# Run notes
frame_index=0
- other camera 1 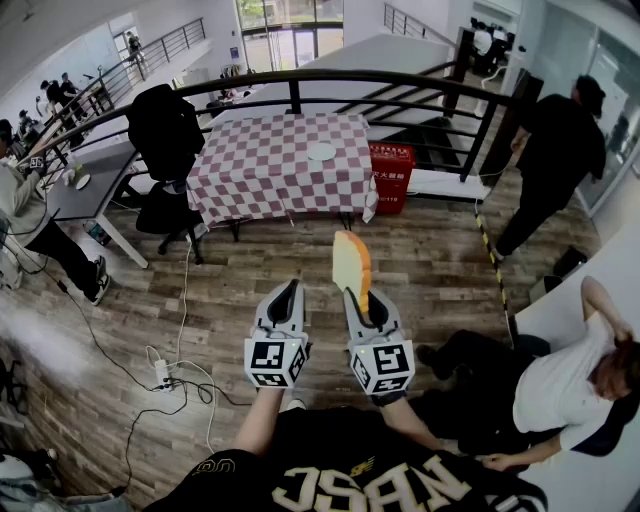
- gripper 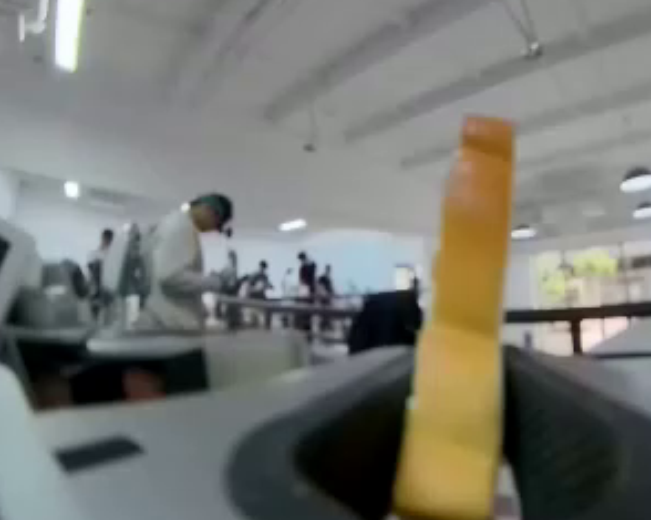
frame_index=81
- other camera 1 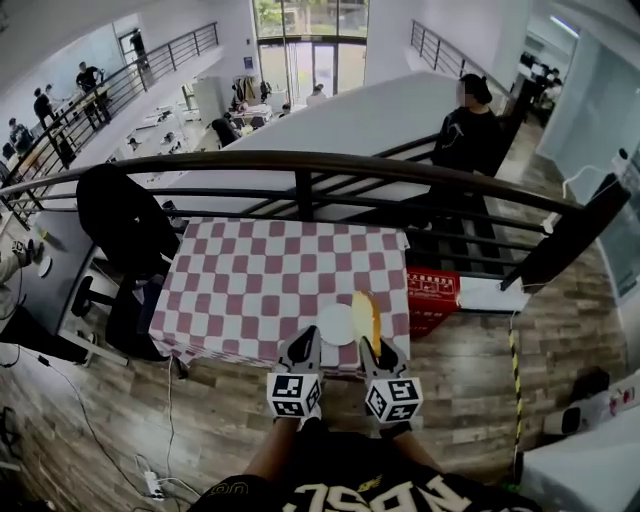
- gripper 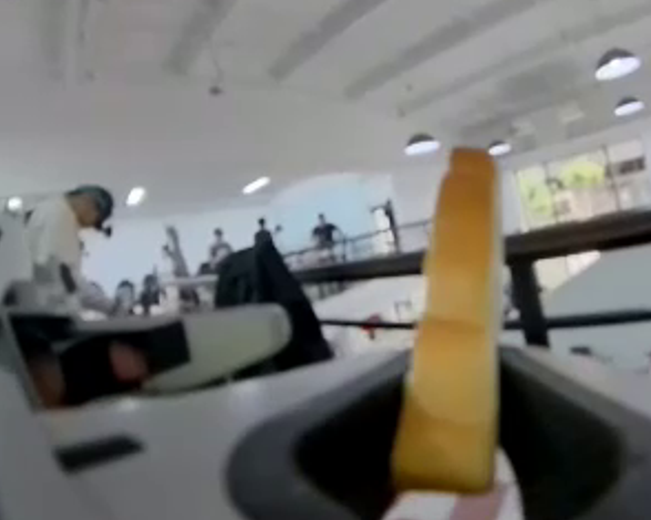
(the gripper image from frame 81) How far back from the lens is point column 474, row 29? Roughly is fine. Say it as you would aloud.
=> three hundred forty-nine centimetres
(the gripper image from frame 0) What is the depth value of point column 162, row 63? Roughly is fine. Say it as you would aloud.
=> three hundred fifty-six centimetres
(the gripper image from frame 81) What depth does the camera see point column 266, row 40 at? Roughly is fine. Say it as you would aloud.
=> three hundred ninety-six centimetres
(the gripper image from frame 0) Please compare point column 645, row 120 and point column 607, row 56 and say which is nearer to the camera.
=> point column 607, row 56
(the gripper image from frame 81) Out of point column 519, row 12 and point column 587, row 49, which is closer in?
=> point column 519, row 12
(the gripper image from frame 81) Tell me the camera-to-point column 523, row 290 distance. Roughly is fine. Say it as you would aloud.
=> sixty-eight centimetres
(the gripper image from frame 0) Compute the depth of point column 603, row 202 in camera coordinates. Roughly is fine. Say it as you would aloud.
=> five hundred five centimetres
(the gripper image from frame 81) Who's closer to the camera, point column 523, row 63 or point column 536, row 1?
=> point column 536, row 1
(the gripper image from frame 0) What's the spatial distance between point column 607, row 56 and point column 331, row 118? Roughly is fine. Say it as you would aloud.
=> four hundred thirteen centimetres
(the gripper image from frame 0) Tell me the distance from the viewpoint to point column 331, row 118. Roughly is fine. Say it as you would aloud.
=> five hundred eleven centimetres
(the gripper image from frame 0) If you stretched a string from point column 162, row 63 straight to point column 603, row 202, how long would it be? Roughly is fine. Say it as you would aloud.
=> seven hundred seventy-five centimetres
